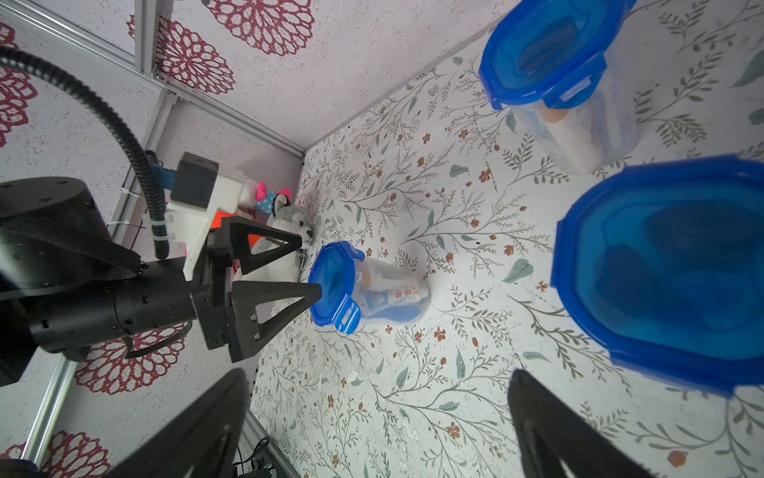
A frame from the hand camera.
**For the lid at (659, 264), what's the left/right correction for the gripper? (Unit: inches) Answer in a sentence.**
Taken left-right from the claw, the lid at (659, 264) is located 5.0 inches right.

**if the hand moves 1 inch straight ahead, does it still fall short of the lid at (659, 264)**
Yes

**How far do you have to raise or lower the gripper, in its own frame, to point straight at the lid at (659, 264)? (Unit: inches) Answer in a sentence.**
In the wrist camera image, the vertical offset of the lid at (659, 264) from the gripper's pointing line is 0.8 inches up.

